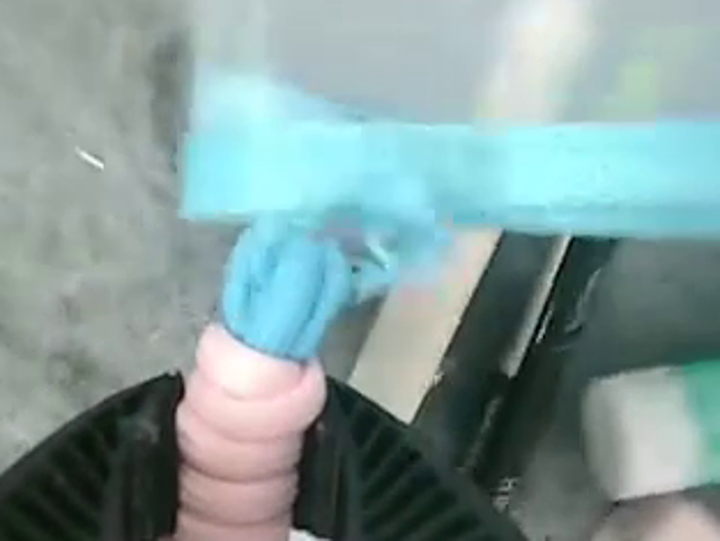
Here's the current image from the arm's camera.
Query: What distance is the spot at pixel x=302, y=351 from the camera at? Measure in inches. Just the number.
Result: 4.9
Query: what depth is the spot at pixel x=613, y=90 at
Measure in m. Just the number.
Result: 0.157
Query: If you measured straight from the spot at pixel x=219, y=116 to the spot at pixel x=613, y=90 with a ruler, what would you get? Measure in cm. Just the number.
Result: 5.9
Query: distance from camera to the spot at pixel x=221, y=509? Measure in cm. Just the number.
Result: 12.6
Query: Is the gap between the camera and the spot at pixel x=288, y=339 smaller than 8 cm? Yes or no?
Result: no
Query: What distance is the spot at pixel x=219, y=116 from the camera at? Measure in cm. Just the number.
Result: 15.3
